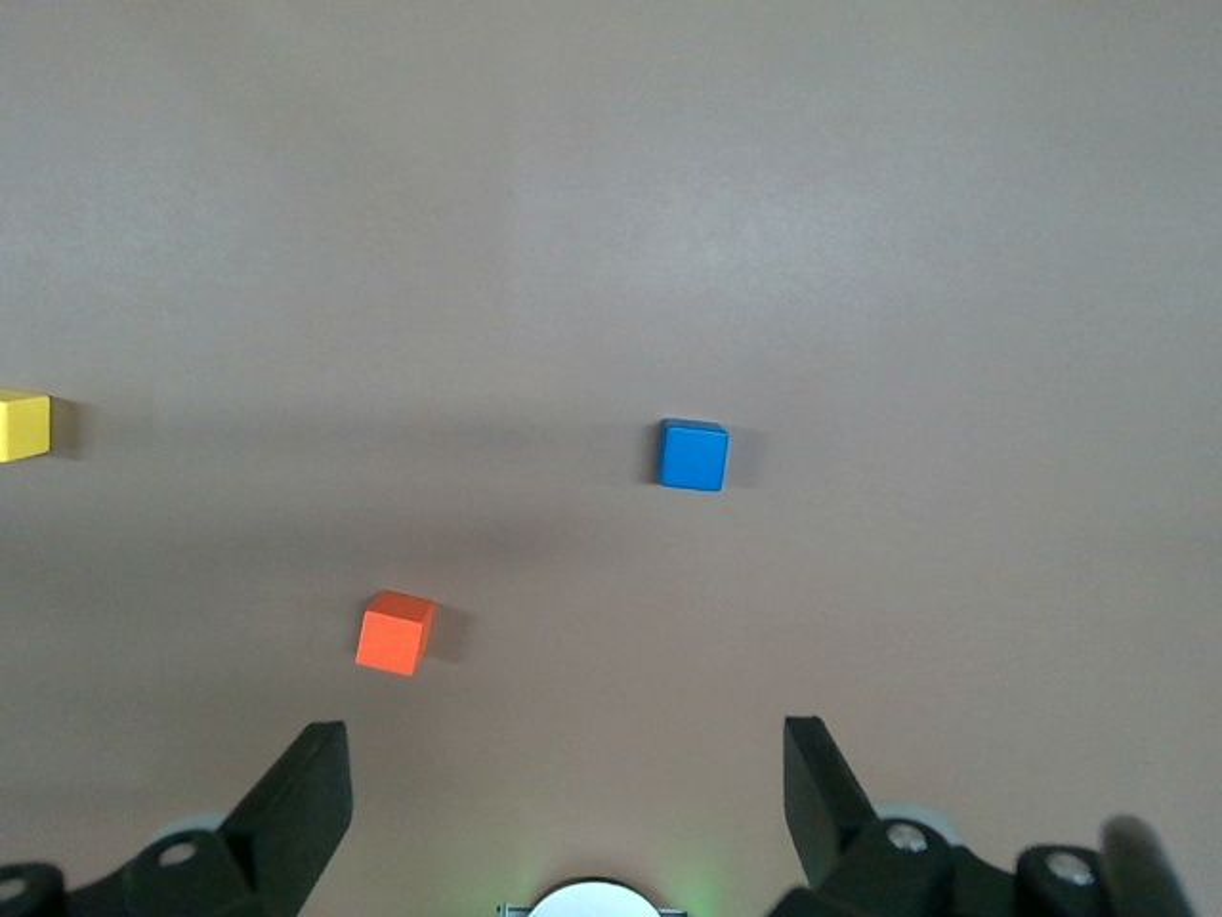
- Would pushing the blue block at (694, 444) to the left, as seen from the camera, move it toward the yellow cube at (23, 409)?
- Yes
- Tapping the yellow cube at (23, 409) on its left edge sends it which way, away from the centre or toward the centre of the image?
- Toward the centre
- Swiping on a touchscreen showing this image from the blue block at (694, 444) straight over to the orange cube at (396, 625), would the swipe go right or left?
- Left
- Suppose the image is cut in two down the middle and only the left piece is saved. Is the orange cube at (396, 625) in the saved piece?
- Yes
